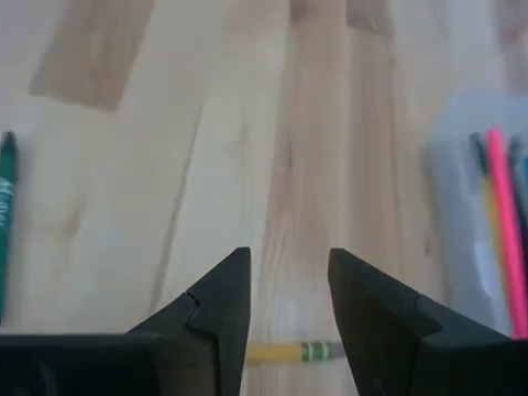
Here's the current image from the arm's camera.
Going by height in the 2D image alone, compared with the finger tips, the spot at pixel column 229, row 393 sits lower.
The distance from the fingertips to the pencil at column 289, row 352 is 0.069 m.
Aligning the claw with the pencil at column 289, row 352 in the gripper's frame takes 0.004 m to the right and 0.063 m down.
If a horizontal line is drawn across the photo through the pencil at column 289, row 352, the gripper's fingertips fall above it.
